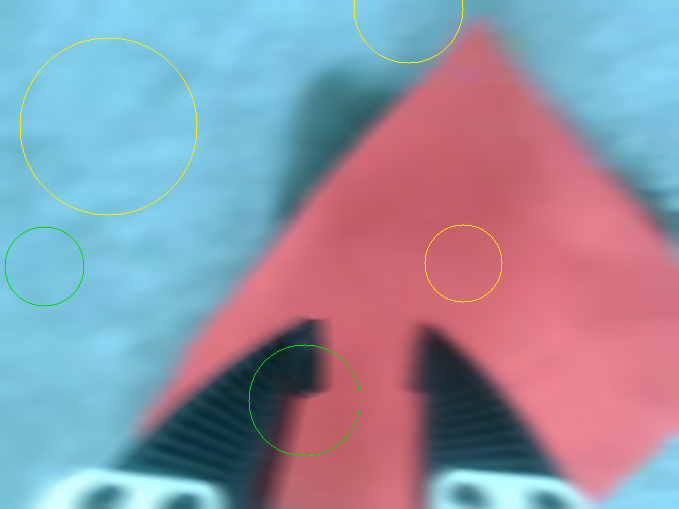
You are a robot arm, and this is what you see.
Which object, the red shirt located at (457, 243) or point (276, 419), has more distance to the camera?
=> the red shirt located at (457, 243)
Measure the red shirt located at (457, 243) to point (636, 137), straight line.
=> 93 millimetres
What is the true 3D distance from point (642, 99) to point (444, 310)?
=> 124 millimetres
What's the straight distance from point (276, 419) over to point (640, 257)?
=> 159 millimetres
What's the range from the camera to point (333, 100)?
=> 182 millimetres
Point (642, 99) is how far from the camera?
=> 203 millimetres
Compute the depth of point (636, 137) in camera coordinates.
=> 206 millimetres
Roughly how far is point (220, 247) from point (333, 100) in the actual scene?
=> 71 millimetres
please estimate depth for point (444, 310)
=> 192 millimetres
